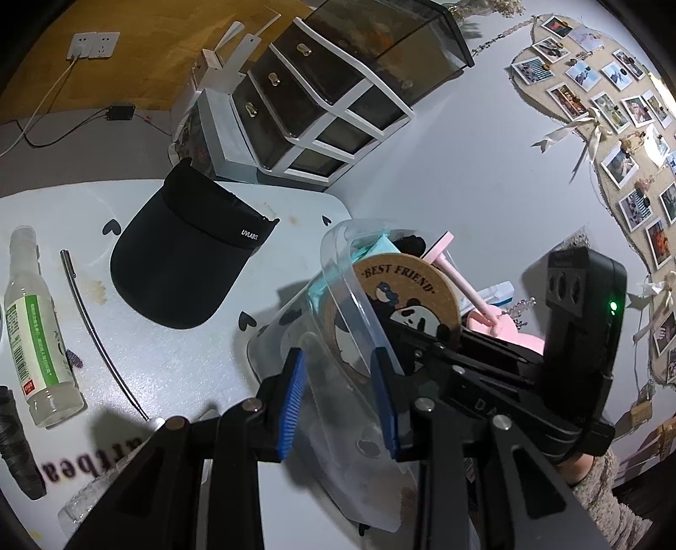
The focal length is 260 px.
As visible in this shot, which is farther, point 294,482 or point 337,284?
point 294,482

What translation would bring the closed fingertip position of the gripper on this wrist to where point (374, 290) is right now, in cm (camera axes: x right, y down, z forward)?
(2.6, -3.4, 4.4)

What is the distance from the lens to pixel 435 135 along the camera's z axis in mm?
458

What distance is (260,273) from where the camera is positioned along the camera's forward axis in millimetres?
373

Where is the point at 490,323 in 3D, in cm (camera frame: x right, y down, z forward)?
(17.5, 3.8, 25.6)

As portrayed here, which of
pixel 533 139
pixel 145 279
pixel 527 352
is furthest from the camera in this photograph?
pixel 533 139

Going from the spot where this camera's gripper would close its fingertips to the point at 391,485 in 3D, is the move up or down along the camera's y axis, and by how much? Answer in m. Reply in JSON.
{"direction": "down", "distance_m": 0.147}

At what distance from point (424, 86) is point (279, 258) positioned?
0.469m

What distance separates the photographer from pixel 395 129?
1.638 ft

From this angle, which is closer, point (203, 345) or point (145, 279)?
point (145, 279)

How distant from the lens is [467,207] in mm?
453

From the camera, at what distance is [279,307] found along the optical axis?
37.0cm

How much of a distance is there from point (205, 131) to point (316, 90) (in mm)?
268

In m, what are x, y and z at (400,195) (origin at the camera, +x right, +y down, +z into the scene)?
(0.143, -0.209, 0.539)

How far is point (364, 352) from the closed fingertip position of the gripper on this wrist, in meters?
0.024

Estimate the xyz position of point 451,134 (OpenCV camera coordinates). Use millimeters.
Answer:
(241, -327, 437)

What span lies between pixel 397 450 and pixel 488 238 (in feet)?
1.604

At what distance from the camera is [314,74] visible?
351mm

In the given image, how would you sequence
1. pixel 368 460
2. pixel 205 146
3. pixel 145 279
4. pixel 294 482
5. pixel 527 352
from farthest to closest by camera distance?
pixel 205 146 → pixel 294 482 → pixel 145 279 → pixel 368 460 → pixel 527 352

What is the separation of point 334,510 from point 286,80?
0.743 m

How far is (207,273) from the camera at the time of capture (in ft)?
0.899

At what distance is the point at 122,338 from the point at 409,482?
1.028ft

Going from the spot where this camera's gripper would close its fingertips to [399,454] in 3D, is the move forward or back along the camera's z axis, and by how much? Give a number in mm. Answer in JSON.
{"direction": "back", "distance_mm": 66}

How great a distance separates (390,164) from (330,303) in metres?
0.478

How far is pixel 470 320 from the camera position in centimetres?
26.8

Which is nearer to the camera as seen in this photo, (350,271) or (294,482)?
(350,271)

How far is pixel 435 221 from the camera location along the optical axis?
1.649ft
